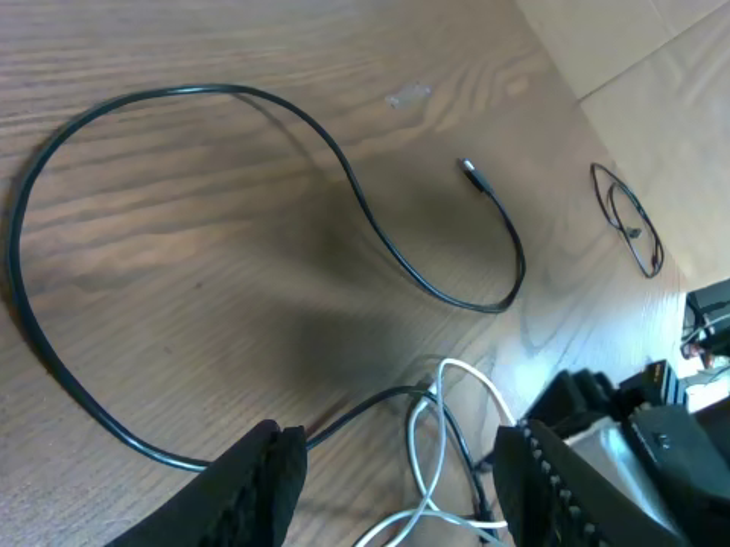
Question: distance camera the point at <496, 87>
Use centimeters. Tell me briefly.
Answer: Looking through the camera, the point at <496, 87> is about 62.9 centimeters away.

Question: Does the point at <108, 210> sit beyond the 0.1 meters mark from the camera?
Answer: yes

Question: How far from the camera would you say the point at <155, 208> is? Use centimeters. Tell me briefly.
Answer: Relative to the camera, the point at <155, 208> sits at a depth of 26.6 centimeters.

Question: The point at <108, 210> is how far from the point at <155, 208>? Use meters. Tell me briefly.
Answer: From the point at <155, 208> to the point at <108, 210> it is 0.023 meters.

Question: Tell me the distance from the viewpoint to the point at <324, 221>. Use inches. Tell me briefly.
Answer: From the lens, the point at <324, 221> is about 13.4 inches away.

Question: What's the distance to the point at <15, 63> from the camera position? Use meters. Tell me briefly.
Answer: The camera sees the point at <15, 63> at a depth of 0.250 meters.

